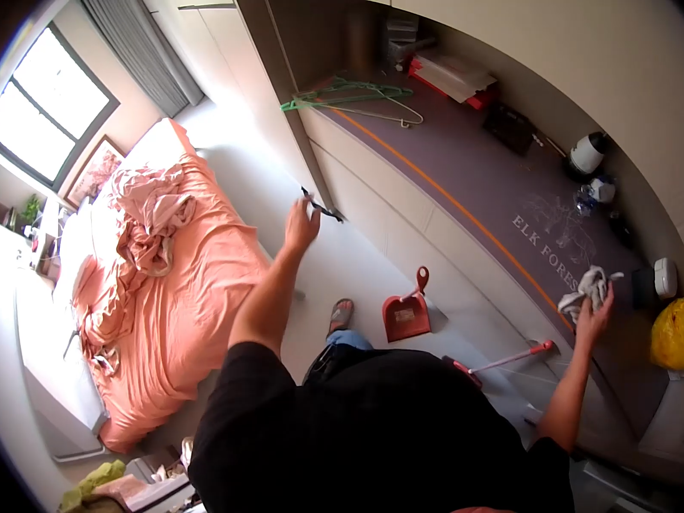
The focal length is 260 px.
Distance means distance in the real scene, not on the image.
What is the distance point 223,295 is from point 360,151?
32.44 inches

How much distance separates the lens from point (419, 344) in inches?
52.13

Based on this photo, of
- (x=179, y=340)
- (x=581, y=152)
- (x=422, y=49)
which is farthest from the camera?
(x=179, y=340)

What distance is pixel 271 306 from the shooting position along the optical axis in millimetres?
454

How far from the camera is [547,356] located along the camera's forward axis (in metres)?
0.535

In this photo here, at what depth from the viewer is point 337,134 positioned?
27.46 inches

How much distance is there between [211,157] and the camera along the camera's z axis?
1.886 meters

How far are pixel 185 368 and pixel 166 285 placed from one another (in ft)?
1.392

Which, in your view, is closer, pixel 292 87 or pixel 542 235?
pixel 542 235

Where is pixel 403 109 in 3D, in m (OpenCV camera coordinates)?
(0.162, -0.407, 0.631)

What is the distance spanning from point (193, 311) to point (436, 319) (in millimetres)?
1238

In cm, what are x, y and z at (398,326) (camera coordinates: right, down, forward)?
(30.0, 37.2, 134.9)

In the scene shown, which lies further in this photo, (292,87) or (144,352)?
(144,352)

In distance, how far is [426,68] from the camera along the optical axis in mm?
592

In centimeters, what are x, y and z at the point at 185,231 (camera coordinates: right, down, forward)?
(-79.5, -12.8, 116.2)

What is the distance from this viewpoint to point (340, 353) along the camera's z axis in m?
0.570

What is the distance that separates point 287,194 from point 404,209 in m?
1.178

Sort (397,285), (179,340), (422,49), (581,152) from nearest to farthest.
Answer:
(581,152) → (422,49) → (179,340) → (397,285)

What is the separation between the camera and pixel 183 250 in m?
1.146

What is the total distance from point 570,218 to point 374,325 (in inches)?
46.38

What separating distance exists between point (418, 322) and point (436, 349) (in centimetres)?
18.6

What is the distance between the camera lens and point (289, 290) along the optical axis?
0.512 meters

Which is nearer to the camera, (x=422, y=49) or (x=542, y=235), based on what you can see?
(x=542, y=235)
